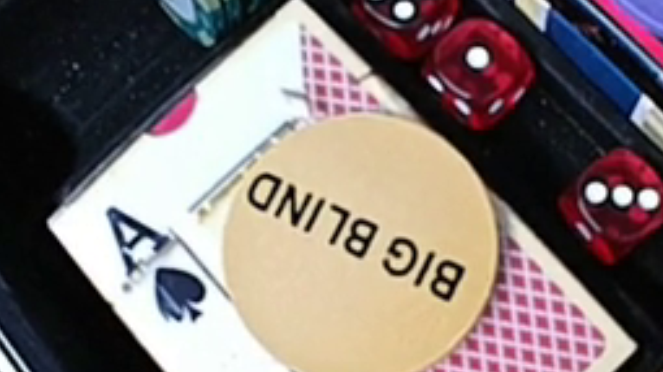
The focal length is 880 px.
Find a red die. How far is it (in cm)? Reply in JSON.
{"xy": [617, 204], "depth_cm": 15.4}
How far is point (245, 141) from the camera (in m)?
0.156
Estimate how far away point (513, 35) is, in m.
0.166
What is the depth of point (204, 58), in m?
0.169
